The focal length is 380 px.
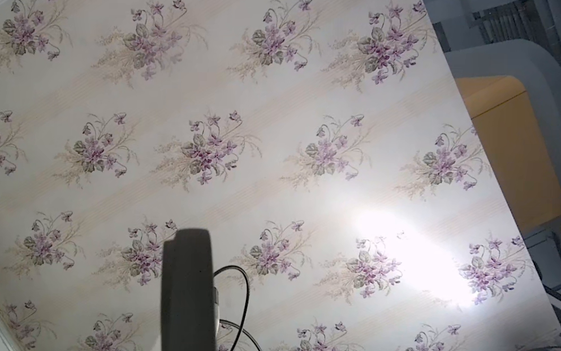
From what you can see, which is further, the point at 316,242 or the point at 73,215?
the point at 316,242

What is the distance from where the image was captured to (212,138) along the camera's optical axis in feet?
2.348

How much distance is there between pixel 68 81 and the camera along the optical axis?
25.11 inches

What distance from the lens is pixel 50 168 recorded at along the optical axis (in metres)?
0.662

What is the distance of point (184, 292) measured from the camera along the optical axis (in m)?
0.075

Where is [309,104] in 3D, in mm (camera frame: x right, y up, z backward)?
(44, 124, -739)

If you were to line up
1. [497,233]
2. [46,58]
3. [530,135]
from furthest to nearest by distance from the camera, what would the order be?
[530,135] > [497,233] > [46,58]

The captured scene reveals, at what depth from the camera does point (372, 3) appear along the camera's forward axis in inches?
28.55

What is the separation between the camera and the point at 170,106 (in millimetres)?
687

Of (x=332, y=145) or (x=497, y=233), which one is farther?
(x=497, y=233)

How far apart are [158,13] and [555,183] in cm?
246.7

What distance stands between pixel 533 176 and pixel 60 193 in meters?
2.475

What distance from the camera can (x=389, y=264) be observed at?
82.6 centimetres

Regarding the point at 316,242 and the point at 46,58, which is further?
the point at 316,242

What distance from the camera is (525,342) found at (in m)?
0.888

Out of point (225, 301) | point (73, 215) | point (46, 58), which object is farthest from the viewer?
point (225, 301)

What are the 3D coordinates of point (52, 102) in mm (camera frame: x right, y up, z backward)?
(-428, 130, -639)

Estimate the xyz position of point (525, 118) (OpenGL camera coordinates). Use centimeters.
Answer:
(123.5, 28.2, -235.7)

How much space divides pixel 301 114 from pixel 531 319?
59.1 cm

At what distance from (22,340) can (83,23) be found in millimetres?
625

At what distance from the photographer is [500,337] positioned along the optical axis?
88.1 cm

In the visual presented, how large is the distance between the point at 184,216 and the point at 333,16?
0.441 meters

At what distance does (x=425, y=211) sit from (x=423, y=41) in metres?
0.296
